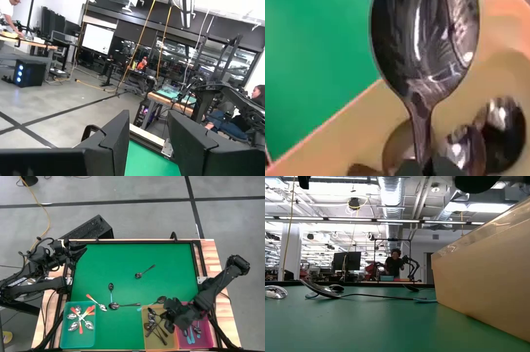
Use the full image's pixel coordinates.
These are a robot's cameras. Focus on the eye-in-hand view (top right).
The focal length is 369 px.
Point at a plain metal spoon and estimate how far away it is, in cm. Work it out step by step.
Position in the image: (424, 15)
Opposite edges: (371, 44), (477, 44)
Apparent span = 477 - 371 = 106 px
Actual span ≈ 3.0 cm
Distance = focal length × actual span / apparent span = 369 × 3.0 / 106 = 10.4 cm
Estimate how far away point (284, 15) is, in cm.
37.9
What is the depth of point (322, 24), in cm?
35.6
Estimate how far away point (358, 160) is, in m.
0.301
